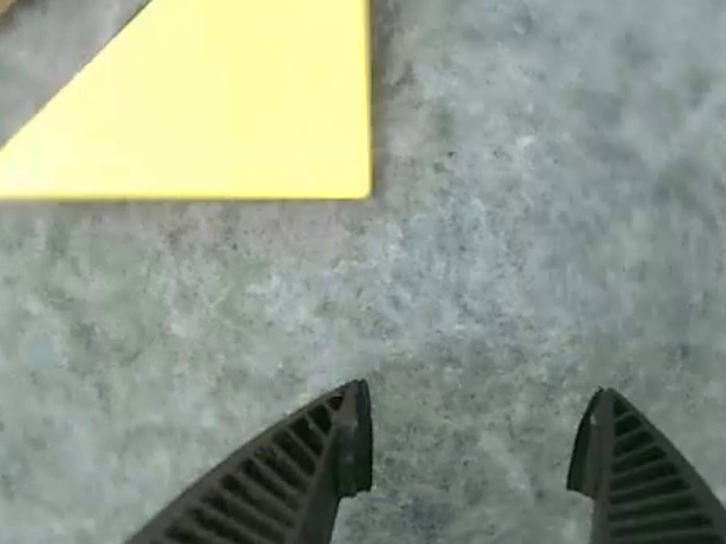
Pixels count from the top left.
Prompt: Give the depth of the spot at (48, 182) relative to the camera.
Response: 12.6 cm

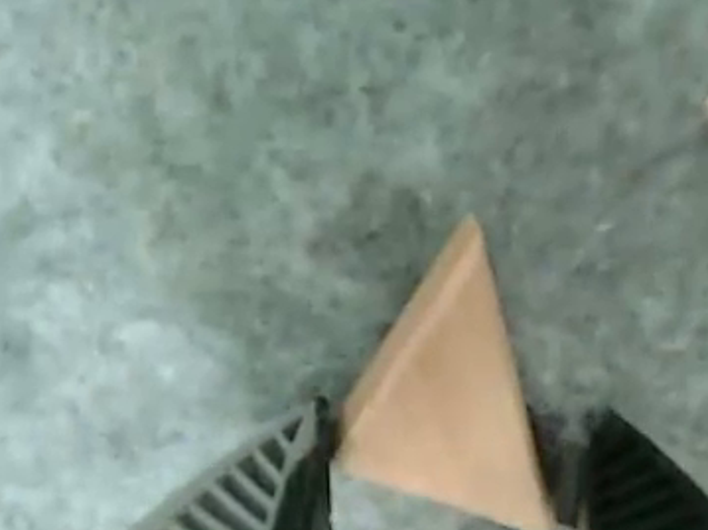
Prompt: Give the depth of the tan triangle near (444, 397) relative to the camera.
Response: 10.0 cm

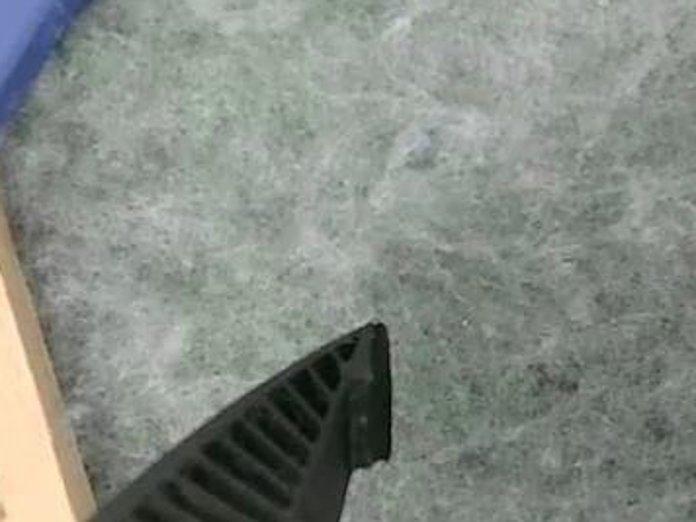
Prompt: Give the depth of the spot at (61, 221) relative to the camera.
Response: 15.7 cm

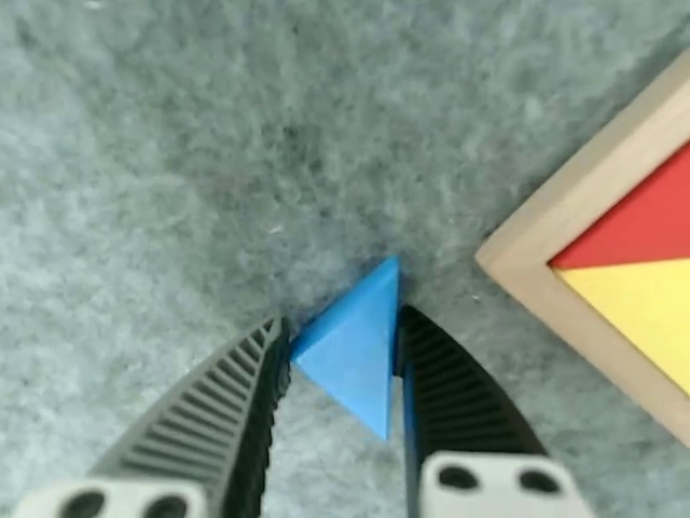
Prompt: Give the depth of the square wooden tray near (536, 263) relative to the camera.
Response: 10.4 cm

